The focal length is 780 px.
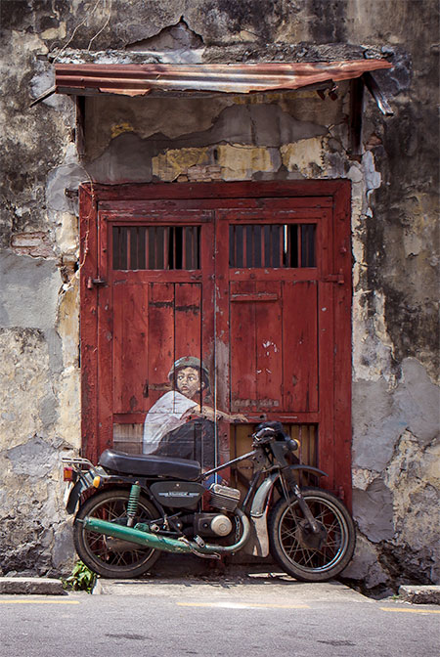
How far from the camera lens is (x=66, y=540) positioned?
6.06m

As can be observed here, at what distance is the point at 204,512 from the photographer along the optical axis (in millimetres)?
5938

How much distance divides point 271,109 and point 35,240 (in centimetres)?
216

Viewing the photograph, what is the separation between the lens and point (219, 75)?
564 cm

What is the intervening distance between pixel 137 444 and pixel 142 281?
1.29 m

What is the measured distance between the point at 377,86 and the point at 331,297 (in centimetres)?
162

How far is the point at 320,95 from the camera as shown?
5.87 meters

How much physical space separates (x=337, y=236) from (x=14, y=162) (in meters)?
2.65

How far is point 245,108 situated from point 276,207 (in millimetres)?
836

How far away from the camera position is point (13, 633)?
4191 mm

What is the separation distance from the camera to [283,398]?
611 cm

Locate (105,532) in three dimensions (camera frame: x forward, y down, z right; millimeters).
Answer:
(5621, 1477, -832)

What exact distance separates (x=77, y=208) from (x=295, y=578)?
3319mm

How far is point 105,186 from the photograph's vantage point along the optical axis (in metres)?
6.16

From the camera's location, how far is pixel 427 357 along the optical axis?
6141 millimetres

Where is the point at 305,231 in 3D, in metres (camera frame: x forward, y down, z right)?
(6.21, -0.78, 0.68)

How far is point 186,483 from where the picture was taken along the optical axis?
5.74 meters

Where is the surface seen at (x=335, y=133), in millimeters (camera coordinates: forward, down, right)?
(6211, -1561, 927)
